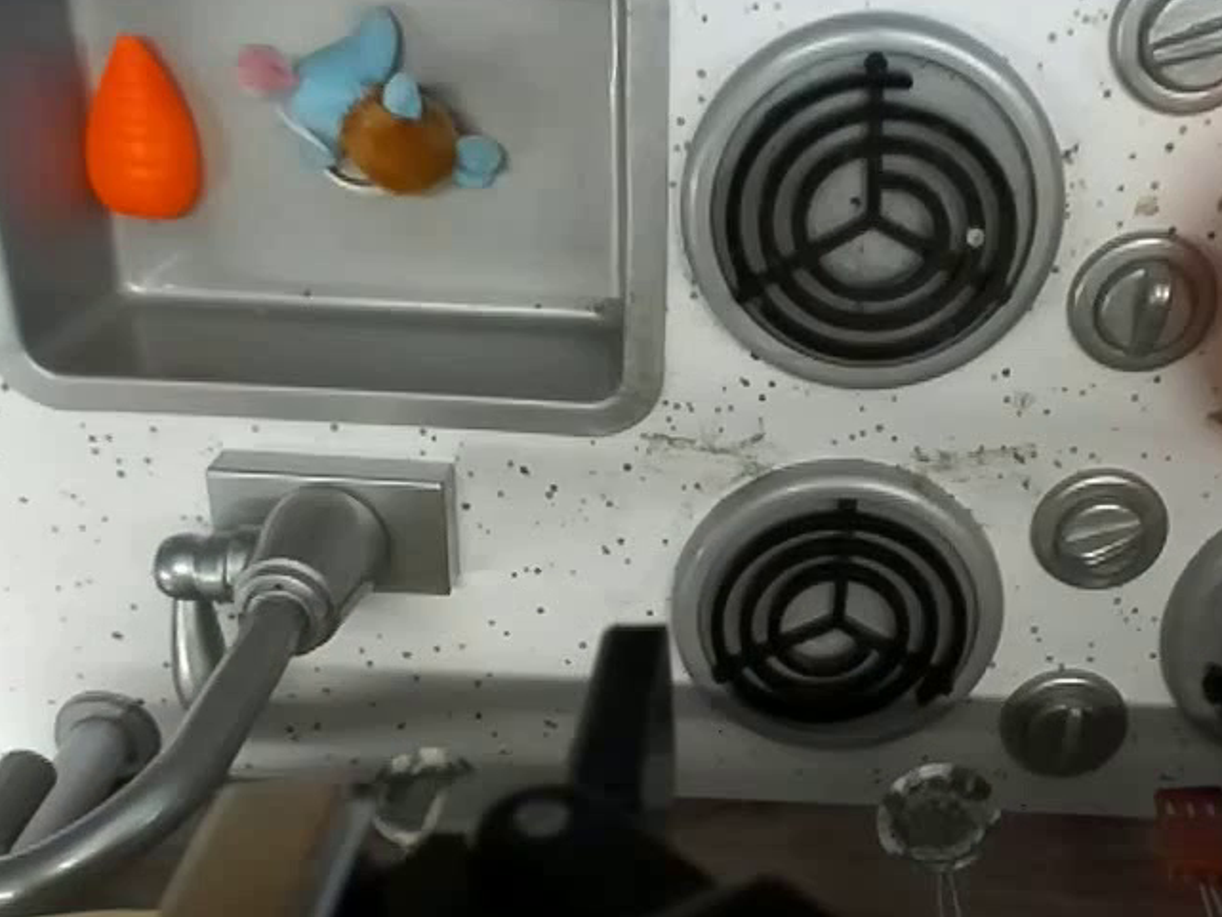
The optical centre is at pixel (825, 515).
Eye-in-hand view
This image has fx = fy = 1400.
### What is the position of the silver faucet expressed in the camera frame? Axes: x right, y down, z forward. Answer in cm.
-18.0, 2.6, 48.9

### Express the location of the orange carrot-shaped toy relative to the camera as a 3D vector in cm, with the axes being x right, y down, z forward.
-26.0, -14.4, 54.0

